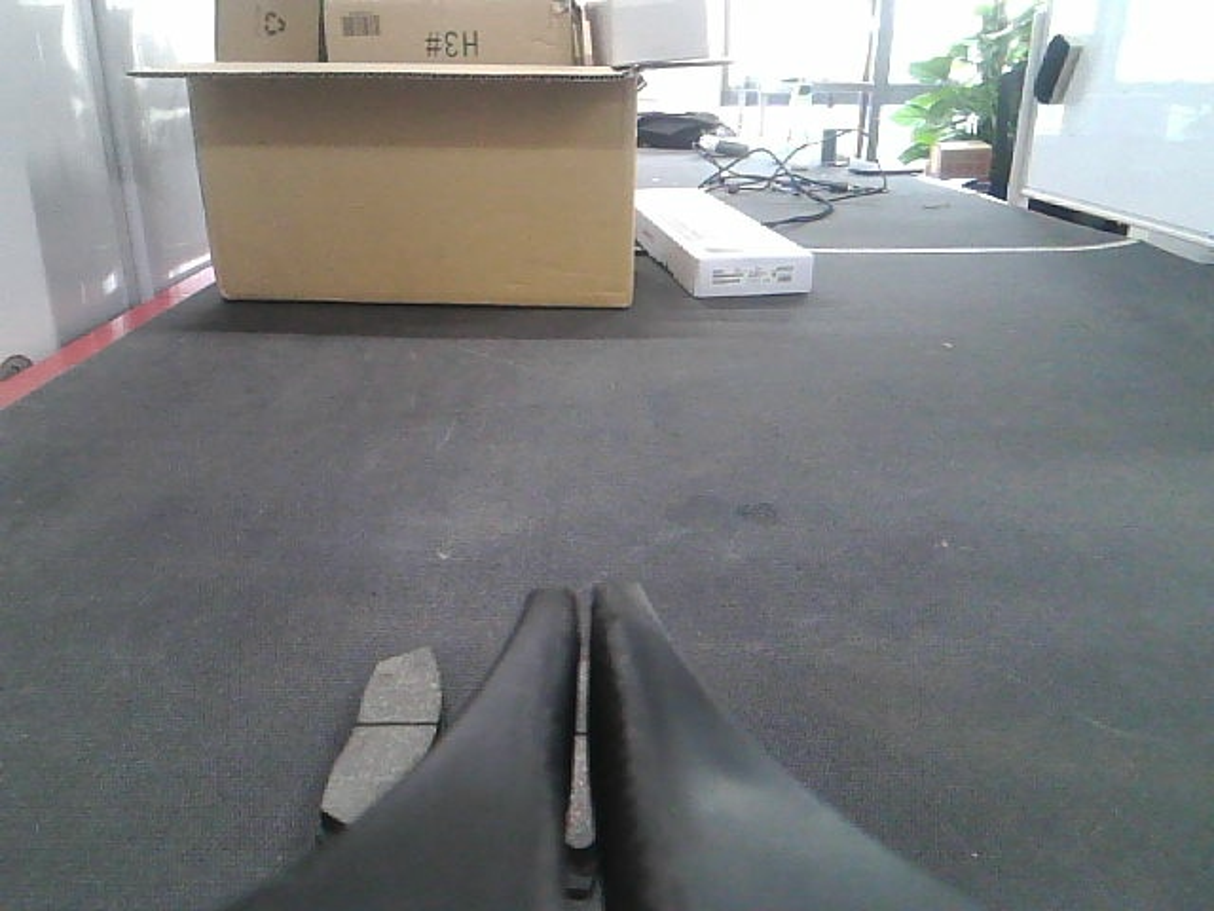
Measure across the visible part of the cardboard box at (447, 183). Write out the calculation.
Physical size ≈ 44.2 cm
Opposite edges: (201, 179), (632, 187)
Apparent size = √((632 − 201)² + (187 − 179)²) = 431 px
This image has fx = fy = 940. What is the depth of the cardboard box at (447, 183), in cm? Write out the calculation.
Depth = focal length × physical size ÷ apparent size = 940 × 44.2 ÷ 431 = 96.4 cm
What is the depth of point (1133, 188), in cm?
145.3
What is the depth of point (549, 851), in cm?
6.7
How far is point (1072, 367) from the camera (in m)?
0.82
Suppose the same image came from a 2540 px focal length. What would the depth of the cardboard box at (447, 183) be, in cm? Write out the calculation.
Depth = focal length × physical size ÷ apparent size = 2540 × 44.2 ÷ 431 = 260.5 cm
